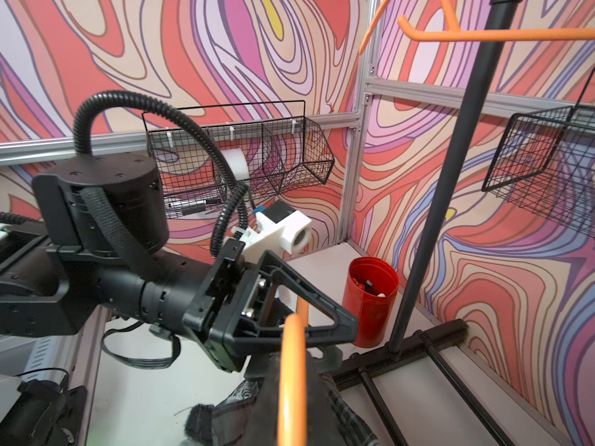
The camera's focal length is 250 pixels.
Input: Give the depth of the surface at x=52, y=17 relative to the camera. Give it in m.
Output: 0.389
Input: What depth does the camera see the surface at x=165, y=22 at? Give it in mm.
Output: 452
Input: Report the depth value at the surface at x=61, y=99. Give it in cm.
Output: 43.5
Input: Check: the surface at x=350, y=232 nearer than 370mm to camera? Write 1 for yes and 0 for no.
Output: 0
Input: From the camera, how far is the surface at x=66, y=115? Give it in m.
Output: 0.447
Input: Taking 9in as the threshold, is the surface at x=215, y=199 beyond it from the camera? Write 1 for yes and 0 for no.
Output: 1
